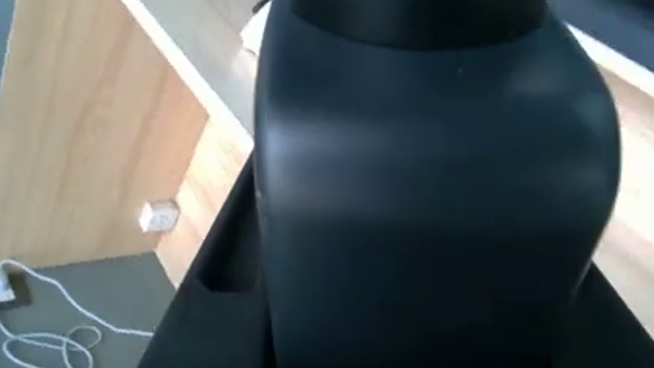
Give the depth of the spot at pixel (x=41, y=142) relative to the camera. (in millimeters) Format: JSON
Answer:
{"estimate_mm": 1198}
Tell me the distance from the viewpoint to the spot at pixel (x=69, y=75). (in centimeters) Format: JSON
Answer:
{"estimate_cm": 112.3}
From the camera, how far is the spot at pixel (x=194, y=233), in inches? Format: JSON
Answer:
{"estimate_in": 61.2}
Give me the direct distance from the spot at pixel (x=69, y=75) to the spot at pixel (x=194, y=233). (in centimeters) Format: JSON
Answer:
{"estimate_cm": 60.6}
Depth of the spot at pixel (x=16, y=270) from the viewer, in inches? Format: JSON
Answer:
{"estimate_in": 54.8}
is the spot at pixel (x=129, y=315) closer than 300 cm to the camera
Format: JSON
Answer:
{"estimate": true}
